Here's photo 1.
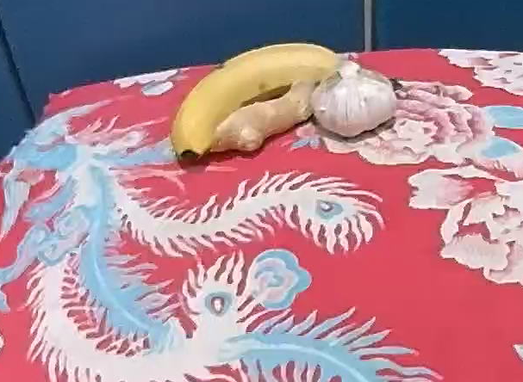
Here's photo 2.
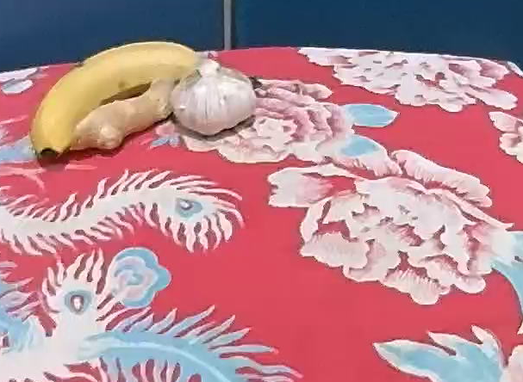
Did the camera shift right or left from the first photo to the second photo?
Right
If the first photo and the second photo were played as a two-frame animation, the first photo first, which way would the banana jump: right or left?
Left
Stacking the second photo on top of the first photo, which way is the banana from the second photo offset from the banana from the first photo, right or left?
Left
